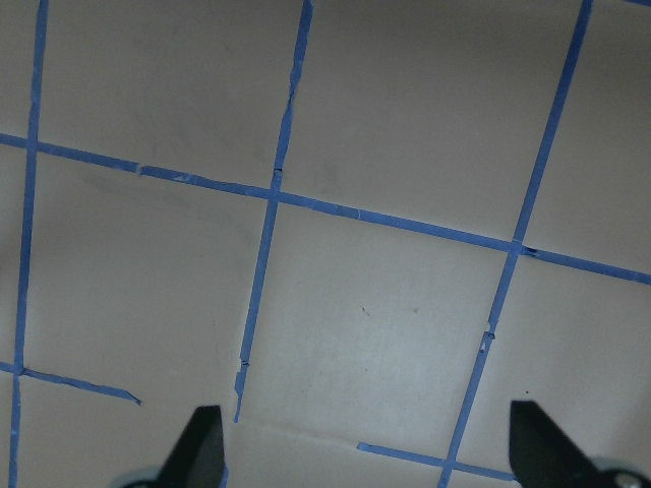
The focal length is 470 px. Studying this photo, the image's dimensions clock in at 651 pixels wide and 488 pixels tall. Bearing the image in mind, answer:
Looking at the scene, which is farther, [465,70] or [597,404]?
[597,404]

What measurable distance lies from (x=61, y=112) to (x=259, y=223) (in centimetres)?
21.3

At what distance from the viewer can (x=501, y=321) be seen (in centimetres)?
47.5

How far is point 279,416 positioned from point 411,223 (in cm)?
24.9

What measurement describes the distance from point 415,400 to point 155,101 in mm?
394

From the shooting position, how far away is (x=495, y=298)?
47.0 cm

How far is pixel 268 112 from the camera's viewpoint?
1.440ft

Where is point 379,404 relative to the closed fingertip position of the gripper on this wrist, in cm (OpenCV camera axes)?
(4.3, 11.1, 33.9)

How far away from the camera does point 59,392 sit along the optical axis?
51.0 centimetres

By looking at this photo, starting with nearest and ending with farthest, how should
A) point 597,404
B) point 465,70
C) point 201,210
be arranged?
point 465,70, point 201,210, point 597,404

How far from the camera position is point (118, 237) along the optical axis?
47.0 cm

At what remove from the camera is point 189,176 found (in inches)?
17.88

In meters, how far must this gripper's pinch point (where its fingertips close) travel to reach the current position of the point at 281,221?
0.32

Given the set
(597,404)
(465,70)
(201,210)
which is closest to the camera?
(465,70)

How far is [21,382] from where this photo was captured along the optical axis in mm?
508

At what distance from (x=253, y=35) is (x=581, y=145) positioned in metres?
0.32

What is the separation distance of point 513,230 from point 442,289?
0.287 ft

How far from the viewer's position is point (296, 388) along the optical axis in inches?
19.63

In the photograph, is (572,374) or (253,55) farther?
(572,374)

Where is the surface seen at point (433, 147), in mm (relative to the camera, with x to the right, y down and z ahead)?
(99, -90, 441)

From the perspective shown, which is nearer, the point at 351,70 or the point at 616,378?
the point at 351,70

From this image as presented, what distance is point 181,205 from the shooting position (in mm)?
461

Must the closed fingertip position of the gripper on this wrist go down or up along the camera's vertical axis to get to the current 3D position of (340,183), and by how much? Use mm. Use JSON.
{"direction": "up", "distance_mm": 115}

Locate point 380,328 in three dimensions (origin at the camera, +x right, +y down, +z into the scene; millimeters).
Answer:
(54, 86, 481)

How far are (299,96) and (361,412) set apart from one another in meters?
0.33

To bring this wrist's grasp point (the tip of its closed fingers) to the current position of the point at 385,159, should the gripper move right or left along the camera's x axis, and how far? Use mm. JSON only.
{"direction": "right", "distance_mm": 42}

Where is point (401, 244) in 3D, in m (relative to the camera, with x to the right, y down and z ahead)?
(0.072, 0.000, 0.461)
